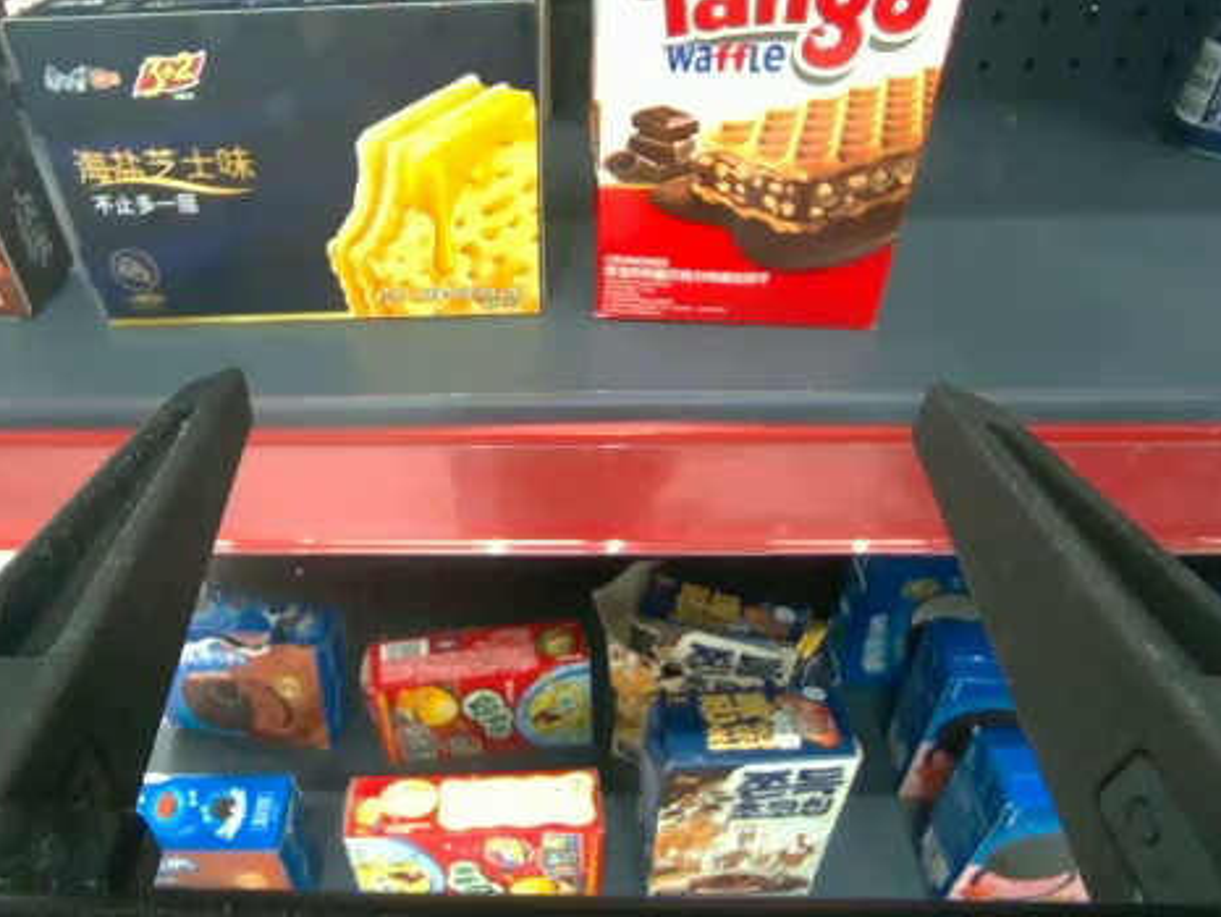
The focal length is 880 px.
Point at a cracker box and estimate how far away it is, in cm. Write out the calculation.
Position in the image: (499, 834)
Edge pixels: (344, 833), (603, 833)
Apparent span = 603 - 344 = 259 px
Real span ≈ 15.0 cm
Depth = focal length * real span / apparent span = 880 * 15.0 / 259 = 51.0 cm
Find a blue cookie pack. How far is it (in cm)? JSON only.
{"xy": [226, 821], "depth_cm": 50.8}
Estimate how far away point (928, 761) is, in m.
0.57
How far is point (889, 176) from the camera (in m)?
0.27
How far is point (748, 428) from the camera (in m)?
0.27
